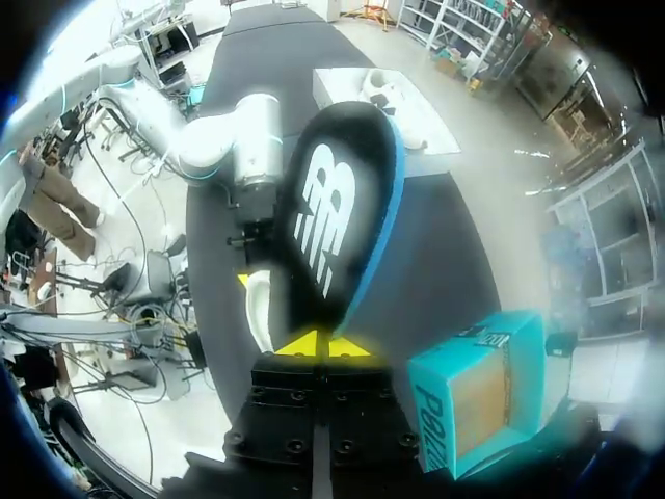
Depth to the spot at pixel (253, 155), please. 34.6 cm
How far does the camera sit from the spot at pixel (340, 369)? 7.9 cm
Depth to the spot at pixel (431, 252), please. 45.2 cm
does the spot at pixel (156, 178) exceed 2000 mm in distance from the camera no
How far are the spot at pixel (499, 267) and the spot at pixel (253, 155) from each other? 181.8 cm
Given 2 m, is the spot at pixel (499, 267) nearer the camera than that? yes
